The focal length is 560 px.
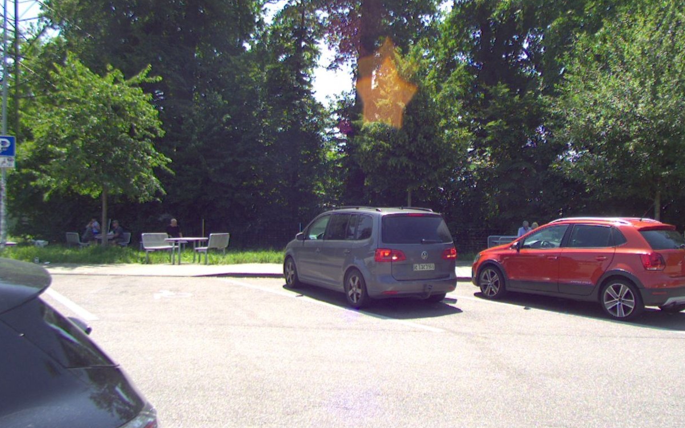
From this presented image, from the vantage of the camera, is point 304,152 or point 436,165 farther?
point 304,152

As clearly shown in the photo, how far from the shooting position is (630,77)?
1742 cm

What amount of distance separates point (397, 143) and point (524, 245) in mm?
8654

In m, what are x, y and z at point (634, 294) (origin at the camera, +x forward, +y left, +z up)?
(8.23, -4.27, -1.12)

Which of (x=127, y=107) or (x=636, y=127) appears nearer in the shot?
(x=636, y=127)

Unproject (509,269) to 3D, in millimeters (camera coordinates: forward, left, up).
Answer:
(9997, -2960, -943)

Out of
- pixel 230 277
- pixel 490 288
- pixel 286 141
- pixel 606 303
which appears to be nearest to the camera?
pixel 606 303

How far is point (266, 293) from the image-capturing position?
10.6 metres

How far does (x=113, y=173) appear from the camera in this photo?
1784cm

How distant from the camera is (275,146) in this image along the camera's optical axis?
28455mm

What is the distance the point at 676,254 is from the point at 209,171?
20.7 metres

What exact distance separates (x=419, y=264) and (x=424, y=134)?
993cm

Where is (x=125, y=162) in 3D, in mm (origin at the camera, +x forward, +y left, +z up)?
(17935, 6886, 1577)

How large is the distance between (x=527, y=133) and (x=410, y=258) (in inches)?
747

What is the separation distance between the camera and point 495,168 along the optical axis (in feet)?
79.9

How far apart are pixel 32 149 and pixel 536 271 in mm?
28763

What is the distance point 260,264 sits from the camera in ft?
49.3

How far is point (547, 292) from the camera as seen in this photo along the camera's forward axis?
932cm

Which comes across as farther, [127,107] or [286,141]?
[286,141]

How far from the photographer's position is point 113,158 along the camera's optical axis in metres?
17.7

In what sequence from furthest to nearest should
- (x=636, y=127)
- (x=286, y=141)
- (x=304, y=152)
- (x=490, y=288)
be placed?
(x=304, y=152)
(x=286, y=141)
(x=636, y=127)
(x=490, y=288)

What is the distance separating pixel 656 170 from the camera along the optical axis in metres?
18.0

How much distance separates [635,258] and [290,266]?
6305mm
